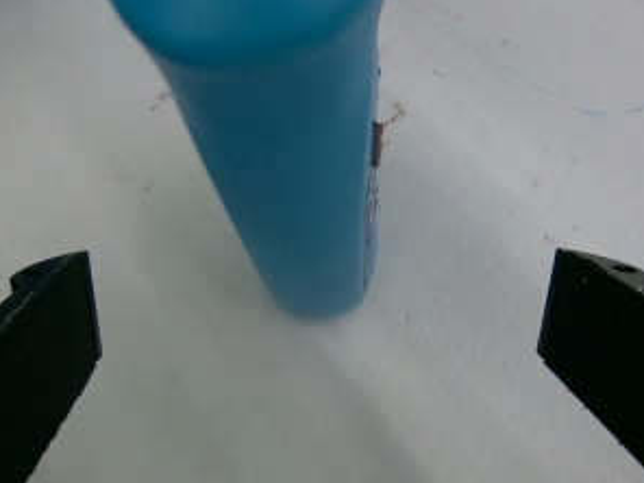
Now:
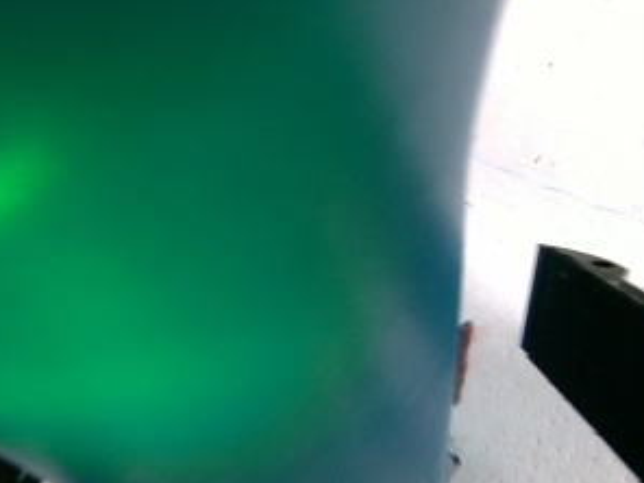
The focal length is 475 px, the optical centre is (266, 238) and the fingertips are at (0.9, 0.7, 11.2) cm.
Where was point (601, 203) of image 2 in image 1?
[540, 84]
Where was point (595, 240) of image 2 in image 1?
[525, 112]
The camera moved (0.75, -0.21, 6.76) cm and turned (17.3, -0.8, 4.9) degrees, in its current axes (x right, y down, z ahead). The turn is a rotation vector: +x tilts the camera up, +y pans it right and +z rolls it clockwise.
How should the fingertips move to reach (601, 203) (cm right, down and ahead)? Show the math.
Same point in image 1: (540, 84)
Lens distortion: small
Corrected for the turn = (540, 84) rotated by (-17.3, 0.8, -4.9) degrees = (526, 210)
Parallax in x = 526 - 601 = -75 px
Pixels from centre = 526 - 266 = 260 px
Depth = (focal length · move right - pixels from centre · move ahead) / parallax = (475 · 0.75 - 260 · 6.76) / (-75) = (356.25 - 1757.6) / (-75) = -1401.35 / (-75) = 18.7 cm
Right of the camera = (x - centre x) · depth / focal length = (601 - 266) · 18.7 / 475 = 13.2 cm
Down from the camera = (y - centre y) · depth / focal length = (203 - 238) · 18.7 / 475 = -1.4 cm
From the fingertips = (right, down, depth) - fingertips = (13.2, -1.4, 18.7) - (0.9, 0.7, 11.2) = (12.3, -2.1, 7.5) cm
Between the fingers? no
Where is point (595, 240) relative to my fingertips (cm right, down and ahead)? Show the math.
Same point in image 1: (525, 112)
Lens distortion: small
Corrected for the turn = (525, 112) rotated by (-17.3, 0.8, -4.9) degrees = (518, 237)
Parallax in x = 518 - 595 = -77 px
Pixels from centre = 518 - 266 = 252 px
Depth = (focal length · move right - pixels from centre · move ahead) / parallax = (475 · 0.75 - 252 · 6.76) / (-77) = (356.25 - 1703.52) / (-77) = -1347.27 / (-77) = 17.5 cm
Right of the camera ≈ 12.3 cm
Down from the camera ≈ 0.1 cm
From the fingertips = (right, down, depth) - fingertips = (12.3, 0.1, 17.5) - (0.9, 0.7, 11.2) = (11.4, -0.6, 6.3) cm
Between the fingers? no
